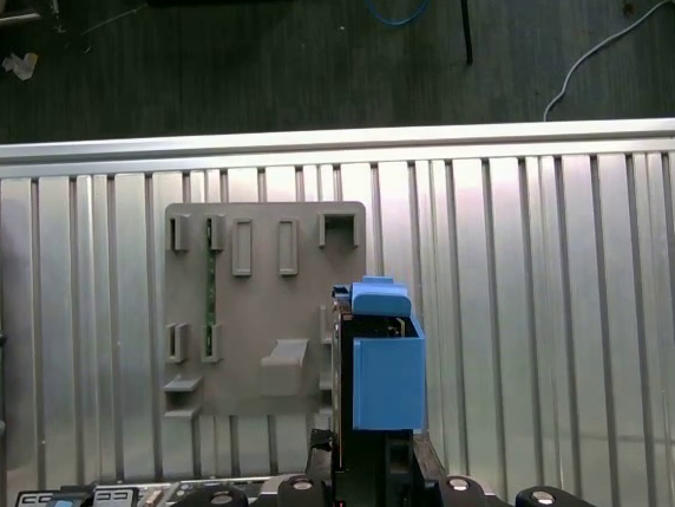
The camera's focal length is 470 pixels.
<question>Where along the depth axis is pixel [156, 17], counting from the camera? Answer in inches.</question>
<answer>52.0 inches</answer>
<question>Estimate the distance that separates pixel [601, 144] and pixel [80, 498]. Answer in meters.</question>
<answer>0.579 meters</answer>
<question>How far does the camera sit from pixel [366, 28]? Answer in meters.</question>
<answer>1.332 meters</answer>
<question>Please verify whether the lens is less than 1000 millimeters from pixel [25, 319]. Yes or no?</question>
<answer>yes</answer>
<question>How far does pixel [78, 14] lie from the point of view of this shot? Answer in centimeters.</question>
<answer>131.9 centimeters</answer>
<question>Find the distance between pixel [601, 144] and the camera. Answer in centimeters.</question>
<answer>49.4 centimeters</answer>
